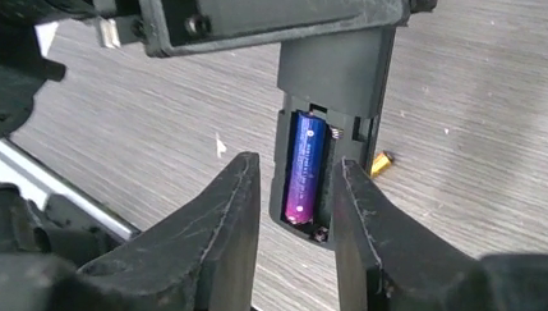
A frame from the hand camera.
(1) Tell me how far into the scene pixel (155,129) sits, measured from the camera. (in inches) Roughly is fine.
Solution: about 21 in
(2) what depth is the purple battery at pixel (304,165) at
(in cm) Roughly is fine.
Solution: about 20 cm
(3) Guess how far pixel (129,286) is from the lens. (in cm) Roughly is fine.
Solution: about 7 cm
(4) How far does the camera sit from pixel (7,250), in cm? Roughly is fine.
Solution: about 43 cm
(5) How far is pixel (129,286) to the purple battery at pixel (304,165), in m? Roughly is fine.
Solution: about 0.13 m
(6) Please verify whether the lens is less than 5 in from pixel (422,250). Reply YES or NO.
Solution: YES
